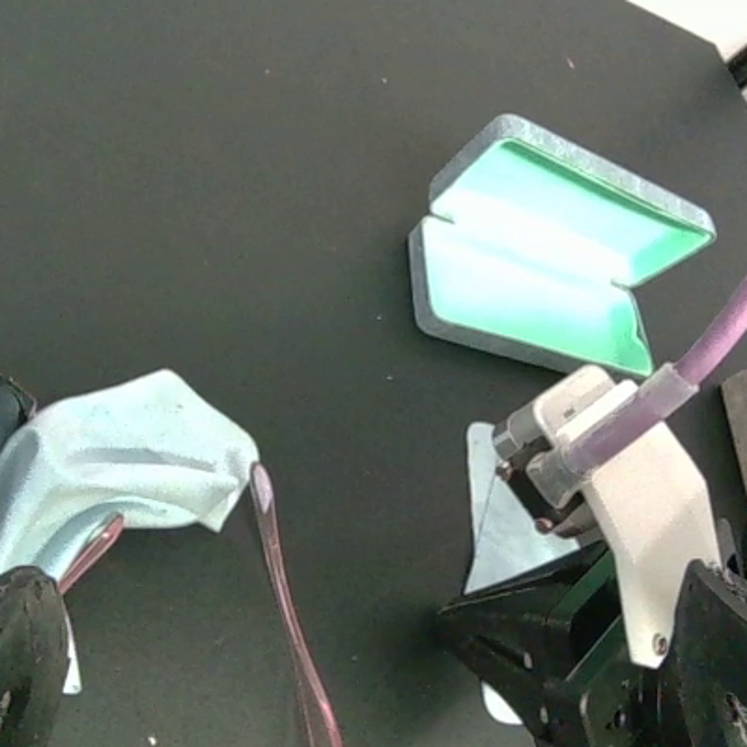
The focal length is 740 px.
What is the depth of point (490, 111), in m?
0.498
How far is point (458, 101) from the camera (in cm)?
48.3
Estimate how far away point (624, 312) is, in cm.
44.7
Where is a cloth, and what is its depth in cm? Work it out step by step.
Pixel: (137, 451)
Edges: (46, 410), (85, 544)
Size in pixels = sqrt((85 - 46)^2 + (544 - 410)^2) = 140 px
Actual size ≈ 4.4 cm
Distance from the camera = focal length * actual size / size in pixels = 740 * 4.4 / 140 = 23.3 cm
